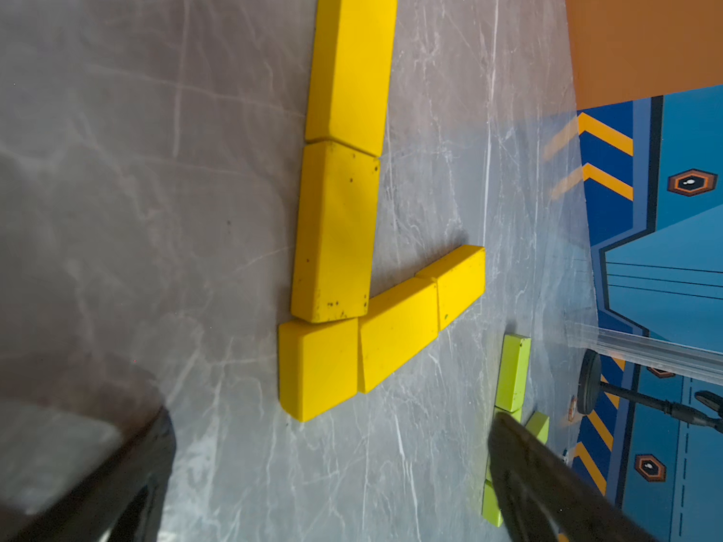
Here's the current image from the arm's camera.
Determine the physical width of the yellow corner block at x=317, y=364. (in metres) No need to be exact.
0.03 m
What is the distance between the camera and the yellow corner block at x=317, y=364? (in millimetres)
116 mm
